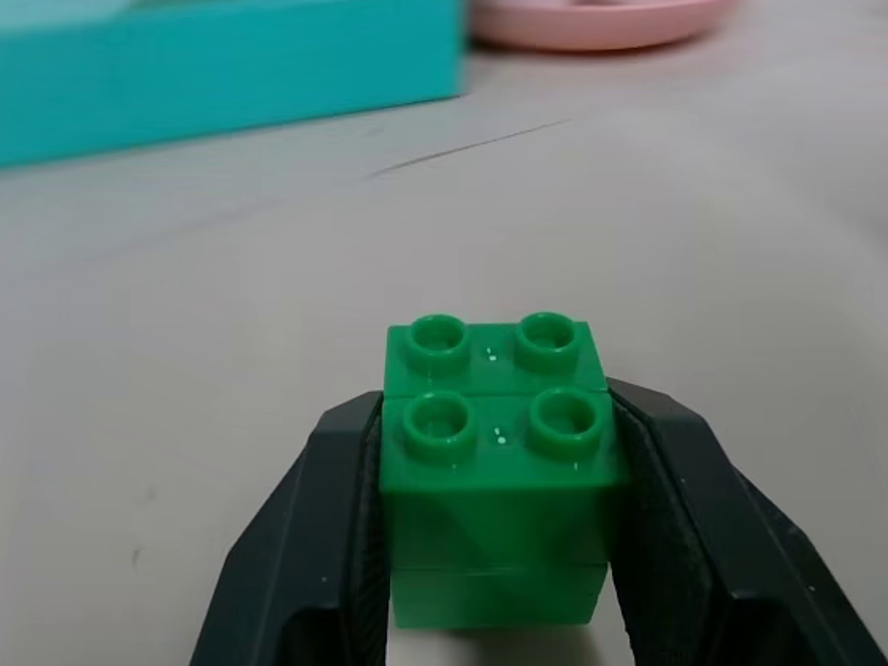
What does the green cube at (x=498, y=454) measure across? Answer in a sentence.
Answer:
The width across the green cube at (x=498, y=454) works out to 3.0 cm.
wondering how long the green cube at (x=498, y=454) is
Answer in a sentence.
Answer:
The length of the green cube at (x=498, y=454) is about 4.9 cm.
what depth is the green cube at (x=498, y=454) at
Answer in a sentence.
Answer:
The image puts the green cube at (x=498, y=454) at a depth of 7.9 cm.
